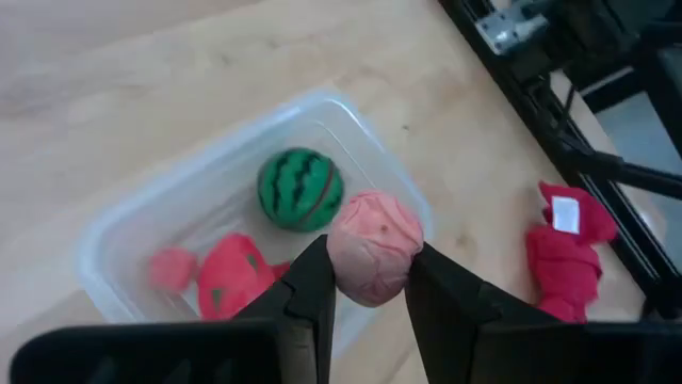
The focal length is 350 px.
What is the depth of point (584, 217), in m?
0.381
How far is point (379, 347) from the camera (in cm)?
27.5
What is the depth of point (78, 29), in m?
0.244
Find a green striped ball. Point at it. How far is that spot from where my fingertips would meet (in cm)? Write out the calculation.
Where the fingertips would meet: pixel (375, 255), depth ≈ 11.0 cm
Green striped ball: pixel (301, 189), depth ≈ 21.9 cm
Forward = object depth - fingertip depth = 21.9 - 11.0 = 10.9 cm
Right of the fingertips ≈ -3.7 cm
Down from the fingertips ≈ -2.3 cm
Total distance = sqrt(forward^2 + right^2 + down^2) = sqrt(10.9^2 + (-3.7)^2 + (-2.3)^2) = 11.7 cm
